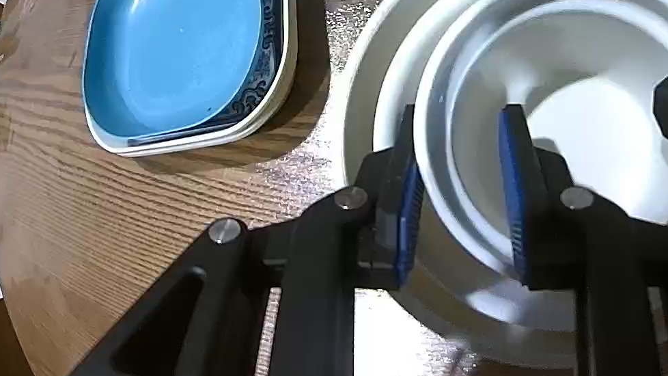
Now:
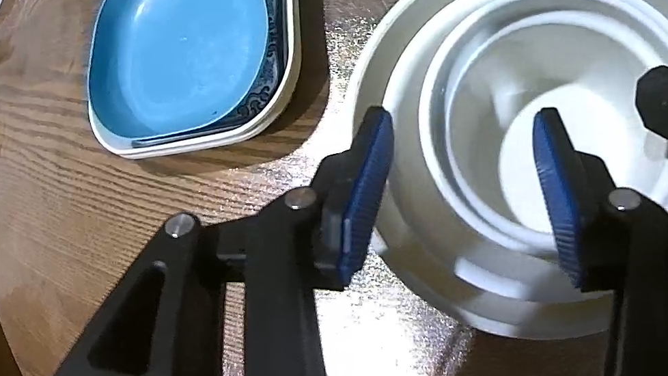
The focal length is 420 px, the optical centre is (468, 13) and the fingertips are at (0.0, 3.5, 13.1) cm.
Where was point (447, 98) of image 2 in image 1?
[449, 95]
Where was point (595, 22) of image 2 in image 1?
[622, 11]
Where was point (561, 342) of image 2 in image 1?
[559, 371]
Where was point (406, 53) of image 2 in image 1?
[404, 45]
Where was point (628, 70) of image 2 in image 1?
[658, 63]
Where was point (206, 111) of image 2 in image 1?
[201, 107]
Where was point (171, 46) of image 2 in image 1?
[168, 39]
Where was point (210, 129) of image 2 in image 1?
[205, 127]
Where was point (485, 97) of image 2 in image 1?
[497, 92]
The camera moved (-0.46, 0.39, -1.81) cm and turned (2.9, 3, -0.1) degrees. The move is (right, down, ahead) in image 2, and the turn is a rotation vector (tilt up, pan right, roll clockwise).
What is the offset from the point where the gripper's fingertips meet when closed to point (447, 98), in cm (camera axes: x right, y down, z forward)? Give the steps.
Match in image 1: (449, 95)
Lens distortion: small
Corrected for the turn = (449, 95) rotated by (-2.9, -3, 0.1) degrees = (426, 118)
Shift in x = 426 - 447 = -21 px
Pixels from centre = 426 - 468 = -42 px
Depth = (focal length * move right - pixels from centre * move ahead) / shift = (420 * (-0.46) - (-42) * (-1.81)) / (-21) = (-193.2 - 76.02) / (-21) = -269.22 / (-21) = 12.8 cm
Right of the camera = (x - centre x) * depth / focal length = (447 - 468) * 12.8 / 420 = -0.6 cm
Down from the camera = (y - centre y) * depth / focal length = (98 - 13) * 12.8 / 420 = 2.6 cm
Offset = (right, down, depth) - fingertips = (-0.6, 2.6, 12.8) - (0.0, 3.5, 13.1) = (-0.6, -0.9, -0.3) cm
Would the fingertips close on that exact spot? yes
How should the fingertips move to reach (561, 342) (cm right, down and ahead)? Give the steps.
Match in image 1: (559, 371)
Lens distortion: too large to triangulate
Depth ≈ 13.5 cm
Right of the camera ≈ 4.0 cm
Down from the camera ≈ 14.1 cm
Offset = (right, down, depth) - fingertips = (4.0, 14.1, 13.5) - (0.0, 3.5, 13.1) = (4.0, 10.6, 0.4) cm
Would the fingertips close on that exact spot? no
